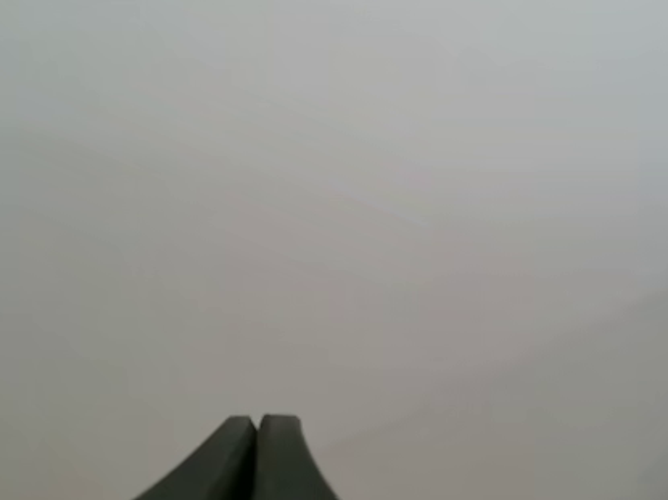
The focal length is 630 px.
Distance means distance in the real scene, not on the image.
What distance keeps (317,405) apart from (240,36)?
26.9 centimetres

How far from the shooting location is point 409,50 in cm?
41.7

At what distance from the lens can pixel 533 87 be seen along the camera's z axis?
0.414 m

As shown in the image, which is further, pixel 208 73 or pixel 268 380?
pixel 268 380

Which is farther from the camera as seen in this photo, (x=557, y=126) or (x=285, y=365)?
(x=285, y=365)

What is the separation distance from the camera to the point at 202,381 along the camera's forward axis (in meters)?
0.474

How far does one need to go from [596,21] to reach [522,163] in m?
0.099

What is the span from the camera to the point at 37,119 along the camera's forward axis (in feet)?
1.482

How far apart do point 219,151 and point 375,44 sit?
13.1 centimetres

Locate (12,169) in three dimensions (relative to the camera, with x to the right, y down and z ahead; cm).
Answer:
(-23.9, -6.0, 46.2)

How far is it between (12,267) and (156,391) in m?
0.148

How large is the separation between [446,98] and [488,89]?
1.10 inches

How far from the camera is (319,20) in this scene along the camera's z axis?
16.43 inches

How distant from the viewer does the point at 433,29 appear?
1.354 ft

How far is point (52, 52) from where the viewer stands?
0.437m

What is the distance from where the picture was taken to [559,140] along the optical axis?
1.383 ft

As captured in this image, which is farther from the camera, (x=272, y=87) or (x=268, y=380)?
(x=268, y=380)

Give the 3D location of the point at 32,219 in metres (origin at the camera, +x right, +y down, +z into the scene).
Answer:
(-0.227, -0.023, 0.470)

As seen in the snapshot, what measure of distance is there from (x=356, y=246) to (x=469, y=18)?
0.170m

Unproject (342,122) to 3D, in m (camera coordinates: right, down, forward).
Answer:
(0.006, -0.087, 0.432)

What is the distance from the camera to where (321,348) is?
0.461 metres
